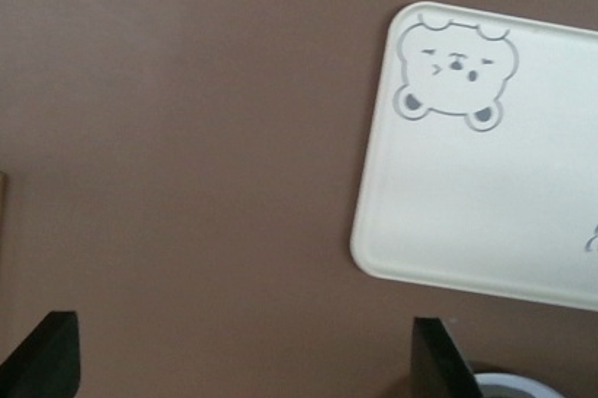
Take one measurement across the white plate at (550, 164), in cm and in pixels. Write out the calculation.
True size ≈ 26.7 cm
Opposite edges: (537, 299), (584, 31)
Size in the image = sqrt((584 - 537)^2 + (299 - 31)^2) = 272 px
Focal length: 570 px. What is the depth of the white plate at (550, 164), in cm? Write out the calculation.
Distance = focal length * true size / size in the image = 570 * 26.7 / 272 = 56.0 cm
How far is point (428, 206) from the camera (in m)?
0.550
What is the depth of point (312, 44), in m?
0.542
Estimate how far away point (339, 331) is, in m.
0.562
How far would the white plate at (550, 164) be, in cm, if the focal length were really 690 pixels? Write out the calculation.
Distance = focal length * true size / size in the image = 690 * 26.7 / 272 = 67.7 cm
